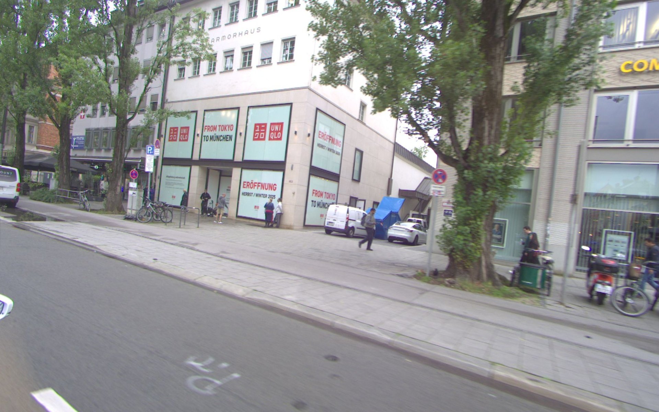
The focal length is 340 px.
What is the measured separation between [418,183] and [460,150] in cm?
3331

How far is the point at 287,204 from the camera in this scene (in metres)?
21.1

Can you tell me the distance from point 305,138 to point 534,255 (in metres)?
14.0

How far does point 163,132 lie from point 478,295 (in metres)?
28.1

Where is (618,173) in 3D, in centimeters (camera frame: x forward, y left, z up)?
(1325, -1125, 156)

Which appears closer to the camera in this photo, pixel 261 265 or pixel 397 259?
pixel 261 265

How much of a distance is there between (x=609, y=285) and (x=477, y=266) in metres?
2.77

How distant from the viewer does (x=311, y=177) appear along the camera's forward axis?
71.8 feet

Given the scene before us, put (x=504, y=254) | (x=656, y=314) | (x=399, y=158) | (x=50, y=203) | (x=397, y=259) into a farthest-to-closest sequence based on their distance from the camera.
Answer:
(x=399, y=158)
(x=50, y=203)
(x=504, y=254)
(x=397, y=259)
(x=656, y=314)

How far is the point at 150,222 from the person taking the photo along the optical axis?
15.6m

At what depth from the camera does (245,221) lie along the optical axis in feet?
74.3

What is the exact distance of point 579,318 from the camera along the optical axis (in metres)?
6.64

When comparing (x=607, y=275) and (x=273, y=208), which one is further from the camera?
(x=273, y=208)

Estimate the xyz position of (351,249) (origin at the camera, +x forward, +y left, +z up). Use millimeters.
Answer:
(14104, -878, -1381)

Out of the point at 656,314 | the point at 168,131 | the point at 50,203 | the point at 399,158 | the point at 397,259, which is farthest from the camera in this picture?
the point at 399,158

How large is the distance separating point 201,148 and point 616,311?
82.2 feet

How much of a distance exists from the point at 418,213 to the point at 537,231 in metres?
23.1

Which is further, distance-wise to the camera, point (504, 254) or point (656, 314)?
point (504, 254)

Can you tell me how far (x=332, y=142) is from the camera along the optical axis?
77.3 feet

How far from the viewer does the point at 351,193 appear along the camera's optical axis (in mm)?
26795

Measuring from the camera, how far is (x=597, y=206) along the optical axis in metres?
13.8

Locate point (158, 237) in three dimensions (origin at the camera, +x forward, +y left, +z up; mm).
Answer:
(11141, 5677, -692)

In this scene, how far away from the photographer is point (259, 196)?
73.1 ft
